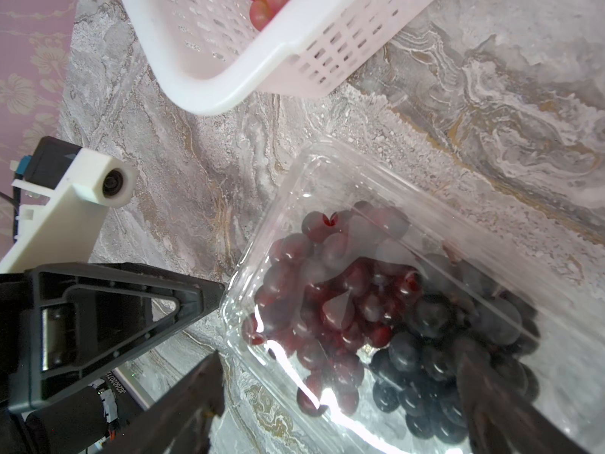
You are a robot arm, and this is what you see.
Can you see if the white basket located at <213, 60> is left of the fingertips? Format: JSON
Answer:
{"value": true}
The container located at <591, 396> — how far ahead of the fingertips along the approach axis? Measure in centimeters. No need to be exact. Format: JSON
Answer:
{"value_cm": 3}
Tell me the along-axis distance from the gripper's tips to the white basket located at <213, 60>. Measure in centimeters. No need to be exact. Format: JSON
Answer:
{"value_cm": 9}
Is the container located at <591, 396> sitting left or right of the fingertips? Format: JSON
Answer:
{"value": "right"}
